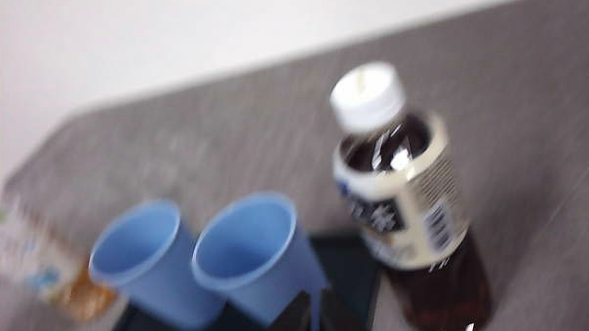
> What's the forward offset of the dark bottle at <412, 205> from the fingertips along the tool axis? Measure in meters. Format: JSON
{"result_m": 0.079}
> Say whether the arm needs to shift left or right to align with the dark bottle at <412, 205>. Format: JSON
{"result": "right"}
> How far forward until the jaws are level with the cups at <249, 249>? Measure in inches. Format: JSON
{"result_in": 8.5}
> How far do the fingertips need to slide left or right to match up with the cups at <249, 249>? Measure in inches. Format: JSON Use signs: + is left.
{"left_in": 2.1}
